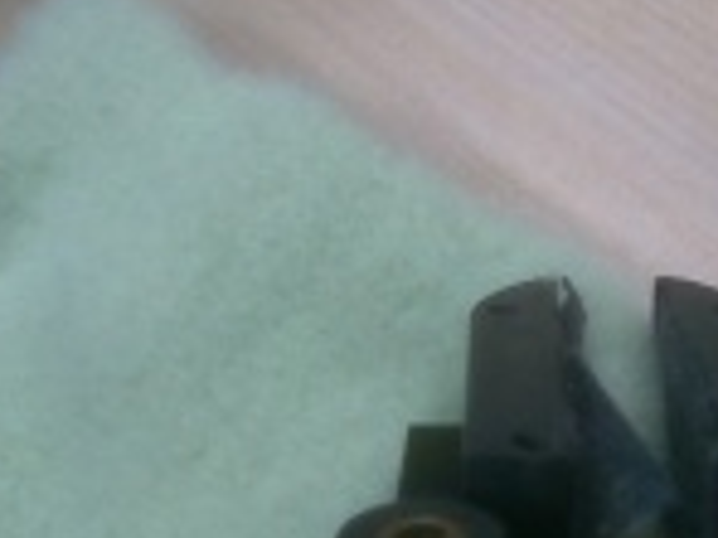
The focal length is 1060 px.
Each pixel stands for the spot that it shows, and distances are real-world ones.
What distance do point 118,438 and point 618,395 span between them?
0.048 meters

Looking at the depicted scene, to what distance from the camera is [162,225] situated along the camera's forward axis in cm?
11.7

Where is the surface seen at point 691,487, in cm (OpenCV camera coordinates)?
(2.6, 1.7, 7.8)

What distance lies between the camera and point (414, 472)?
77 mm

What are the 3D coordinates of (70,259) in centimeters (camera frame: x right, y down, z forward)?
(-3.1, -0.1, 12.3)

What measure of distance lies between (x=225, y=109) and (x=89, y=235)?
21 millimetres

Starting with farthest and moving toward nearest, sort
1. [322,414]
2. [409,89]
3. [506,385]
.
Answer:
[409,89] > [322,414] > [506,385]

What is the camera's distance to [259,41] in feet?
0.548

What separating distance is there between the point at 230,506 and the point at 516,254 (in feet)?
0.116

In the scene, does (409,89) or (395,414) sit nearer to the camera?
(395,414)

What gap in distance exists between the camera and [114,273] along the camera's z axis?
117 mm

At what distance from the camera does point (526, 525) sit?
7.0 cm

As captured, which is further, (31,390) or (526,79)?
(526,79)

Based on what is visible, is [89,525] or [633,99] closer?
[89,525]

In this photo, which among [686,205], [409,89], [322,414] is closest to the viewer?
[322,414]

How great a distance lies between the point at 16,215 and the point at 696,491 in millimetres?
88

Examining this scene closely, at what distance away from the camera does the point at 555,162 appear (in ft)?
0.460

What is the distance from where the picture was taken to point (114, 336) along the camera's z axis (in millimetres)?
112

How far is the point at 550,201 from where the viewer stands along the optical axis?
138mm

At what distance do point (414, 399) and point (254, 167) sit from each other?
34 mm

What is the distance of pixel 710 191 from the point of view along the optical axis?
5.15 inches

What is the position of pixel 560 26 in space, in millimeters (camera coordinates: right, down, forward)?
(29, -35, 150)
